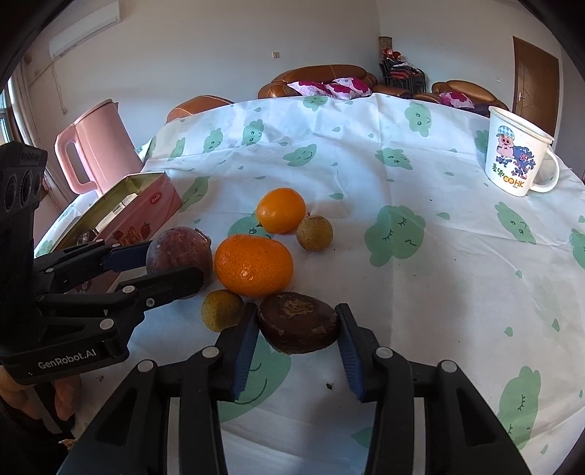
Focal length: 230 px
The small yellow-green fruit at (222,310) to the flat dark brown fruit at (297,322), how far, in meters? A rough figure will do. 0.05 meters
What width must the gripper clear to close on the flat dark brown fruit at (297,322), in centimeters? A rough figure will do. 4 centimeters
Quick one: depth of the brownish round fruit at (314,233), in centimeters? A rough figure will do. 15 centimeters
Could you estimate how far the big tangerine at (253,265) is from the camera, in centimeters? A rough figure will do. 12 centimeters
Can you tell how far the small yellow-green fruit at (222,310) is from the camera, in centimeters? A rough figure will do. 12 centimeters
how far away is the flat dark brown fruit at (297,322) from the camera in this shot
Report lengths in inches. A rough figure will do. 4 inches
